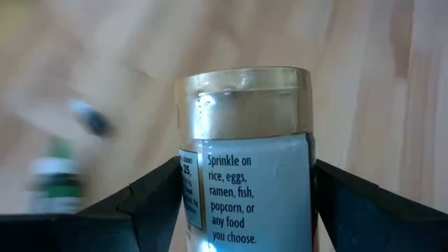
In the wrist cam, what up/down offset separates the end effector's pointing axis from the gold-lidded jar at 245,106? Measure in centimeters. 3.6 cm up
